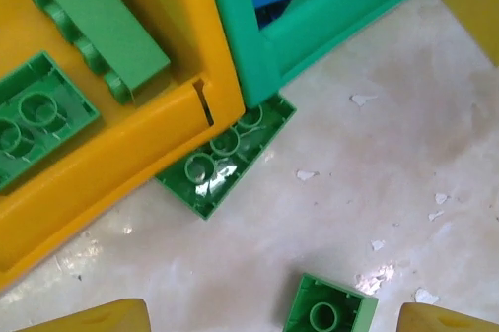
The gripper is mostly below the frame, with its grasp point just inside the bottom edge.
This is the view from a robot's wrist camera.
[INFO] the orange bin at pixel (109, 171) forward distance from tips along the gripper's pointing direction: 56 mm.
[INFO] the larger green lego at pixel (223, 157) forward distance from tips along the gripper's pointing direction: 86 mm.
[INFO] the small green lego at pixel (328, 318) forward distance from tips along the gripper's pointing direction: 66 mm.
[INFO] the orange bin at pixel (109, 171) vertical offset from gripper line, gripper frame: Up 14 mm.
